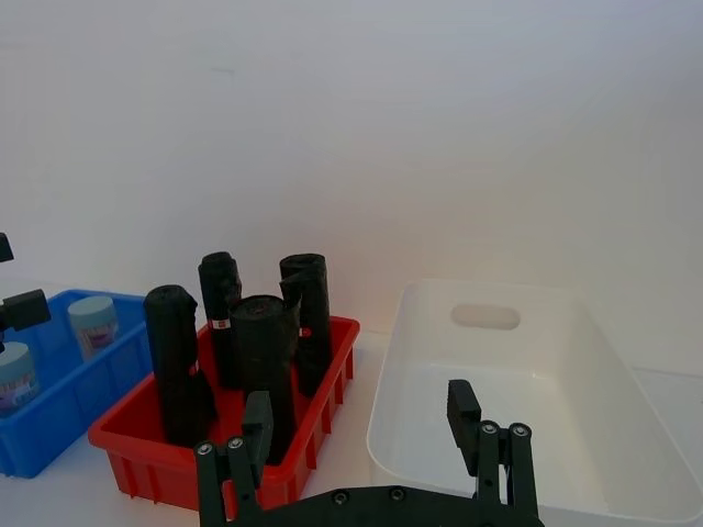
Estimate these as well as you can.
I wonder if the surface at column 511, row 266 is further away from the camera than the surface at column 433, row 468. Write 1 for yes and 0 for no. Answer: 1
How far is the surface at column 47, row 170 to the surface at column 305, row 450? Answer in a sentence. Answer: The surface at column 47, row 170 and the surface at column 305, row 450 sit about 62.1cm from each other.
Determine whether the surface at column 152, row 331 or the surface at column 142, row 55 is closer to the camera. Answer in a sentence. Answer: Between the surface at column 152, row 331 and the surface at column 142, row 55, the one that comes first in depth is the surface at column 152, row 331.
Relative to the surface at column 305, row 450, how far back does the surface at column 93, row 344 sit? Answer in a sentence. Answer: From the viewpoint, the surface at column 93, row 344 is farther than the surface at column 305, row 450 by approximately 14.9cm.
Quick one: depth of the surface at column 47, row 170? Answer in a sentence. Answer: The distance from the camera to the surface at column 47, row 170 is 68.2cm.
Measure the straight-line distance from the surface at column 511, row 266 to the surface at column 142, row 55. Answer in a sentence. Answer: The surface at column 142, row 55 lies at a distance from the surface at column 511, row 266 of about 55.5cm.
